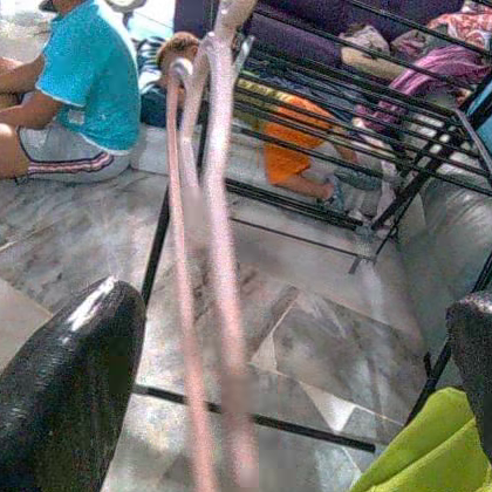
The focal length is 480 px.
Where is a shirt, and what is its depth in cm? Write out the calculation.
Pixel: (90, 73)
Edge pixels: (40, 76), (137, 76)
Size in pixels = 137 − 40 = 97 px
Actual size ≈ 22.5 cm
Distance = focal length × actual size ÷ size in pixels = 480 × 22.5 ÷ 97 = 111.3 cm
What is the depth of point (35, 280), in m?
1.014
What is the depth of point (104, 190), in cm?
129.0
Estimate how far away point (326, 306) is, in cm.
121.9
